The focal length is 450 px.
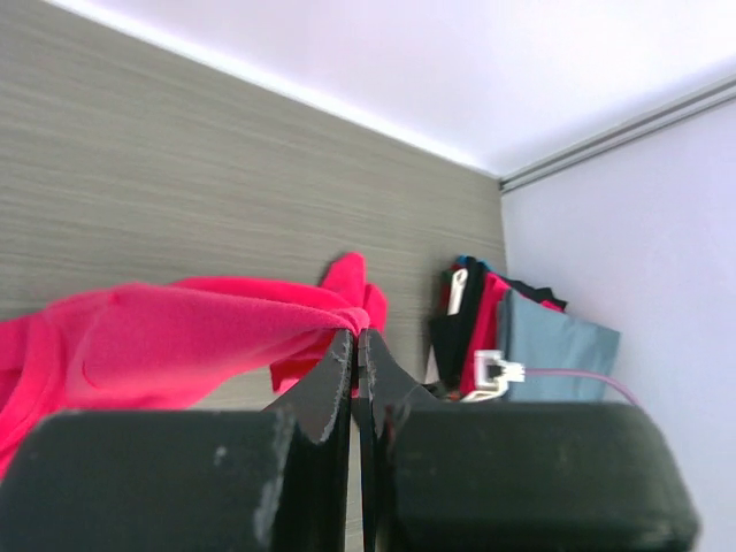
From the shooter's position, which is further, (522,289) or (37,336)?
(522,289)

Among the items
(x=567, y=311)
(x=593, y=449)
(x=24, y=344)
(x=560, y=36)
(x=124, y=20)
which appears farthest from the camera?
(x=567, y=311)

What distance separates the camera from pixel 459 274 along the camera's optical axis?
2.285ft

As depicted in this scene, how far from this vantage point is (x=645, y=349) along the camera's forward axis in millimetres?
714

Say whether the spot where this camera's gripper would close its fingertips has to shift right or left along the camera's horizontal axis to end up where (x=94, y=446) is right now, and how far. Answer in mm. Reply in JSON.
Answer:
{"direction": "left", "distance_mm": 16}

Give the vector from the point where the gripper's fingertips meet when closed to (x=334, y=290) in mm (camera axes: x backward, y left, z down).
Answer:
(-454, 43, -2)

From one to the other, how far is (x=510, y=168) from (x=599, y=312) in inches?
13.24

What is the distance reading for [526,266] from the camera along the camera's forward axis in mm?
906

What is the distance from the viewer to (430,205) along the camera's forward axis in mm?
783

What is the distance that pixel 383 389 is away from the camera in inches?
3.55

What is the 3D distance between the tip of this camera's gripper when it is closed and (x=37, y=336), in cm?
37.5

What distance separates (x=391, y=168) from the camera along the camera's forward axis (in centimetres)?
74.0

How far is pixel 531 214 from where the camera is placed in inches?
36.02

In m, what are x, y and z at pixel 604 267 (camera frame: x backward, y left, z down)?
(-0.784, -0.411, -0.019)

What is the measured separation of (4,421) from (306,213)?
0.391 meters

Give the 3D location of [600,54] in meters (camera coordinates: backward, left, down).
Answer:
(-0.600, -0.311, -0.301)

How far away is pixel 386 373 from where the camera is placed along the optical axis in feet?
0.327

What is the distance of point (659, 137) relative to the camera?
737 millimetres

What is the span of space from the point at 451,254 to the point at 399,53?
0.340 metres

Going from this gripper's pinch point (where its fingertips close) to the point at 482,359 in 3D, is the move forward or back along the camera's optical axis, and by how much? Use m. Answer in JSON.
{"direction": "forward", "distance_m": 0.319}

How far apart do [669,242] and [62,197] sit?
32.35 inches

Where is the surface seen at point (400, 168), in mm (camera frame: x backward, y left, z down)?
(-754, -53, -183)

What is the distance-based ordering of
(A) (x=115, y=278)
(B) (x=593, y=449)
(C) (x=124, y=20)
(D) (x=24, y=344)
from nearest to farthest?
(B) (x=593, y=449) → (D) (x=24, y=344) → (A) (x=115, y=278) → (C) (x=124, y=20)

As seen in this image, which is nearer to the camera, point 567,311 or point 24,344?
point 24,344

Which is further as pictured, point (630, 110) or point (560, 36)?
point (630, 110)

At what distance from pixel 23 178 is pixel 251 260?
237 millimetres

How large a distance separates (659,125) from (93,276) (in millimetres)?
836
